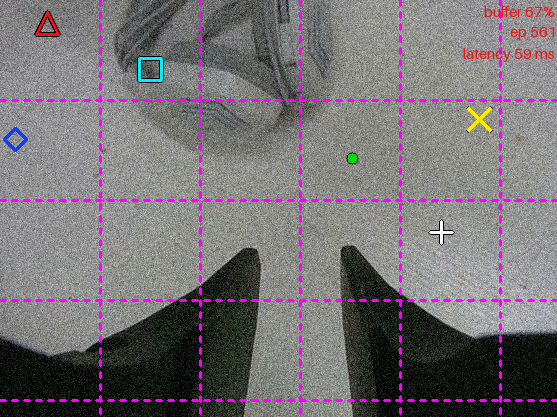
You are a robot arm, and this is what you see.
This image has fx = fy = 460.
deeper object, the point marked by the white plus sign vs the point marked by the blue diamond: The point marked by the blue diamond.
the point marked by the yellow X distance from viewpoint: 39.6cm.
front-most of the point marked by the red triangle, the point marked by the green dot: The point marked by the green dot.
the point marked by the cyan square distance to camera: 44.5cm.
